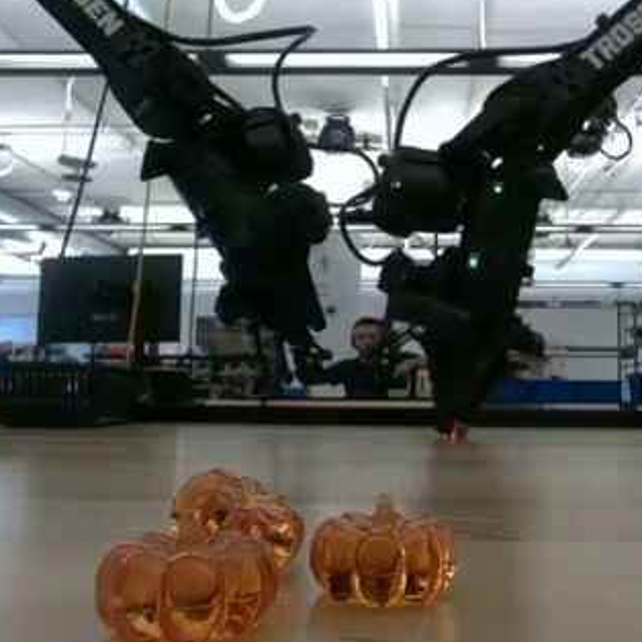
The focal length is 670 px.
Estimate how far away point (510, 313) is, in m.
0.525
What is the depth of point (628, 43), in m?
0.499
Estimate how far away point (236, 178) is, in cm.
58.2
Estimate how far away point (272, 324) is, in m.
0.591
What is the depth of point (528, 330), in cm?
57.4
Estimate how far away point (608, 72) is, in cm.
50.6
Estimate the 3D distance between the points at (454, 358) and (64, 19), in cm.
41.8
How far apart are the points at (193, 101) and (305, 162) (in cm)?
12.4
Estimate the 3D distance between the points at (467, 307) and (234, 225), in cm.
22.2
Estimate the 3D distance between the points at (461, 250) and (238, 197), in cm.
19.9
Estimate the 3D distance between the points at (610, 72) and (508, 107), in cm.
8.3
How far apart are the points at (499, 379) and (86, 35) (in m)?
0.438
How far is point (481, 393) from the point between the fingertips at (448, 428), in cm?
3.9
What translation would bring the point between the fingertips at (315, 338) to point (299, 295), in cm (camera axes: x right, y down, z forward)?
-1.0, -3.6, -2.6
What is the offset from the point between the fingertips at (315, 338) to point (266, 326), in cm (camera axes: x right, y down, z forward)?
-4.6, -1.0, 1.9
